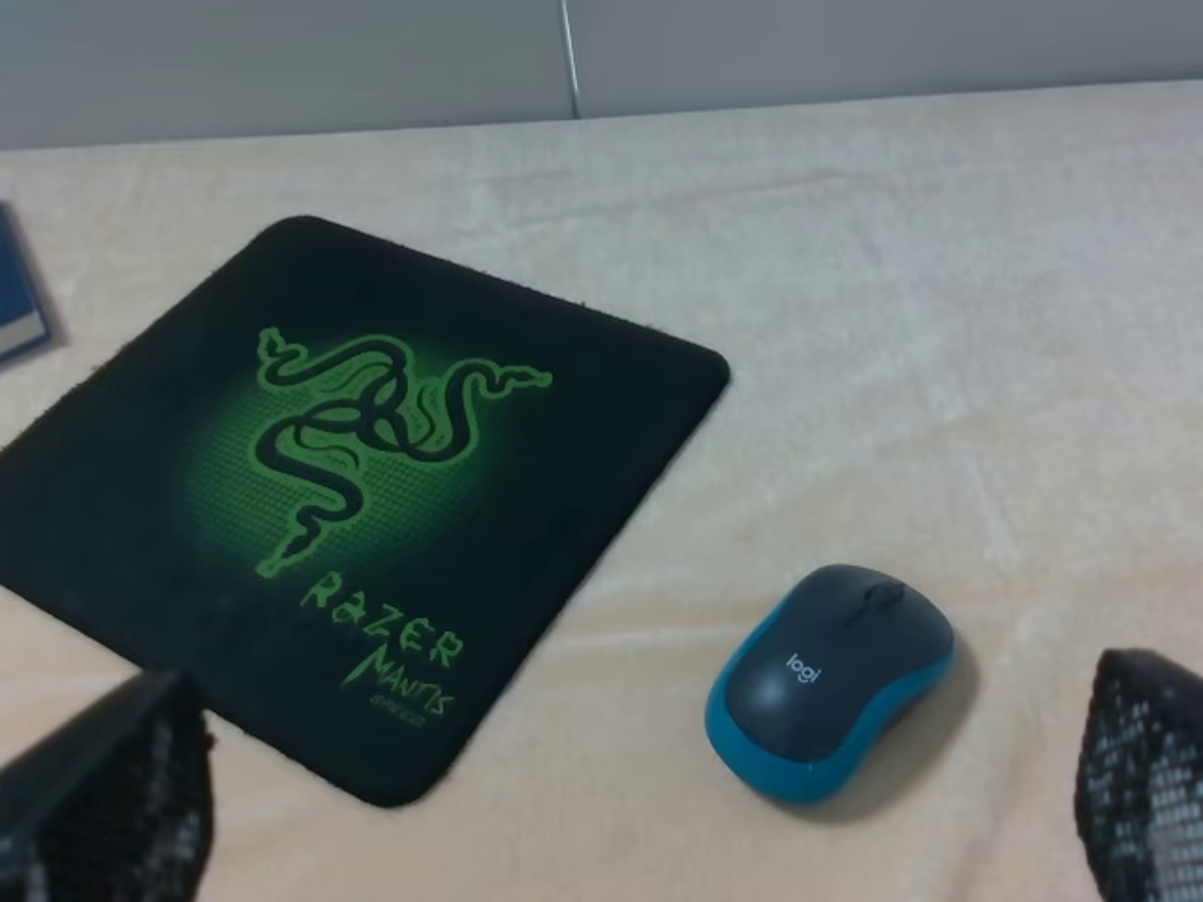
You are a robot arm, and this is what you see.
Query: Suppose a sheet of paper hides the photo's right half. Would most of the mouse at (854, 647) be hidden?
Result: yes
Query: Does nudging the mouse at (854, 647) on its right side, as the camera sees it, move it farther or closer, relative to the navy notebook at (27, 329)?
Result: closer
